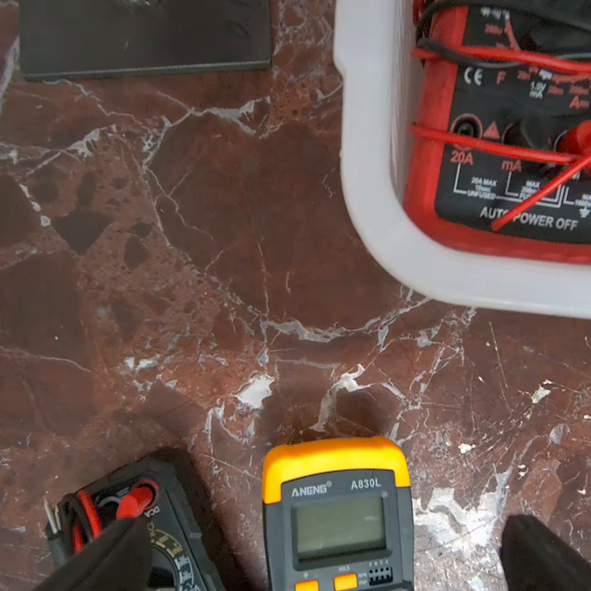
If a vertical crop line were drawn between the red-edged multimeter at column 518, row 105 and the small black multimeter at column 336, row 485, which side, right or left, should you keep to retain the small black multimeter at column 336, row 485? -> left
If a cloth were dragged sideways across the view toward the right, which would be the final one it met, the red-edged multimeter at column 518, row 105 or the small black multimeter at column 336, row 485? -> the red-edged multimeter
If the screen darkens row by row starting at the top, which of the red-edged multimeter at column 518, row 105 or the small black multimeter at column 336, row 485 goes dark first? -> the red-edged multimeter
